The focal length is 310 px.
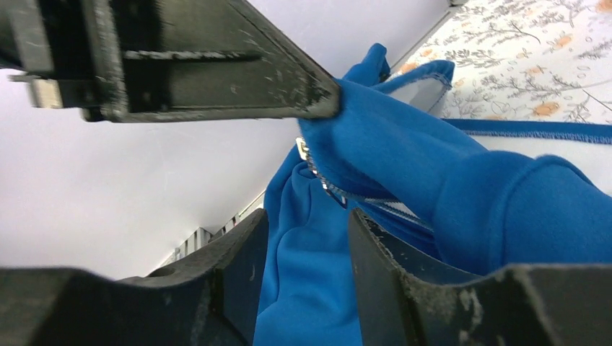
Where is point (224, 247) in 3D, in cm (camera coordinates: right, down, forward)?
(-2.6, 2.2, 9.5)

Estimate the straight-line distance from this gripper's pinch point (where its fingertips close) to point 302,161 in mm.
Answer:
353

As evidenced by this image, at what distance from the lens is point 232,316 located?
0.267 feet

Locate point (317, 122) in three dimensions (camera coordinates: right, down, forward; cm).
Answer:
(0.4, -2.2, 12.8)

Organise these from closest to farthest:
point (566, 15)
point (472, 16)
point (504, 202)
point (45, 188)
point (504, 202) < point (566, 15) < point (472, 16) < point (45, 188)

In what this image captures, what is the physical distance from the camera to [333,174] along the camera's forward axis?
0.452 feet

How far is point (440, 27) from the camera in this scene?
0.559 metres

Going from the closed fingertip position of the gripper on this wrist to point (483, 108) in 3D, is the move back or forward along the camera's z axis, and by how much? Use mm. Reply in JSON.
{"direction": "forward", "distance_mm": 226}

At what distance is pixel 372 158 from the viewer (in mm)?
123

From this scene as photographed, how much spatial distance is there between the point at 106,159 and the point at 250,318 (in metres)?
0.581

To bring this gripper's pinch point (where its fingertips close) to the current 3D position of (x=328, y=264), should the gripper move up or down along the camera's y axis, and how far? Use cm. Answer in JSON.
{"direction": "down", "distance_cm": 7.5}

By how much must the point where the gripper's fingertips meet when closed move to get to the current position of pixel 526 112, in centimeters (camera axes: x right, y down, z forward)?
(23.6, -8.8, 18.4)

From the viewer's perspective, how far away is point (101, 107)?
0.114 meters

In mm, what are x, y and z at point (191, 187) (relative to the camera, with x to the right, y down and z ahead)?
(-241, 22, 640)

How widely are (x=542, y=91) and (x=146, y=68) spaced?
1.270 ft

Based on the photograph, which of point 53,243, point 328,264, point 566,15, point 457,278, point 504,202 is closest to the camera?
point 457,278

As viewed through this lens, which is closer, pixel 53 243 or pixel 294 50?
pixel 294 50

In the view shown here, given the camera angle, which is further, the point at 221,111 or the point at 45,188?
the point at 45,188

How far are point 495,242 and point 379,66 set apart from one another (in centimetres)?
51.2

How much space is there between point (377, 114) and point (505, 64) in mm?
369

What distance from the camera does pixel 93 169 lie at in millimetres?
564

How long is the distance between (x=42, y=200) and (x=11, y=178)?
2.26 inches

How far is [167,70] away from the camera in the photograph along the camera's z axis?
0.401 ft

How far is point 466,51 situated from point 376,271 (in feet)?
1.577

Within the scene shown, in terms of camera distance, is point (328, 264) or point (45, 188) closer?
point (328, 264)

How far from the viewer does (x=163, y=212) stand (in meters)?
0.647

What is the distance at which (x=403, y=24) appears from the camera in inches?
24.57
